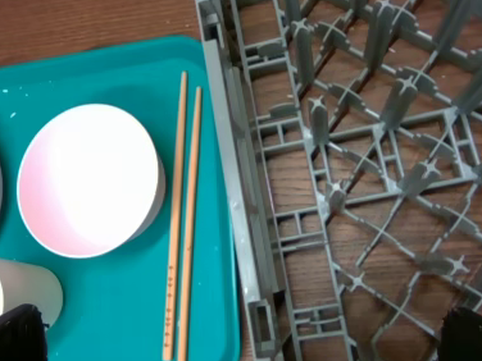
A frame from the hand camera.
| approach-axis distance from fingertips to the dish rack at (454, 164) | 8.2 inches |
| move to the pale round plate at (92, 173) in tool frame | left: 5.1 inches; down: 3.0 inches; forward: 10.1 inches |
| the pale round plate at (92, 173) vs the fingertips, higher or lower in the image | higher |
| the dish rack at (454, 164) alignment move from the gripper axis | right: 6.1 inches; down: 1.8 inches |
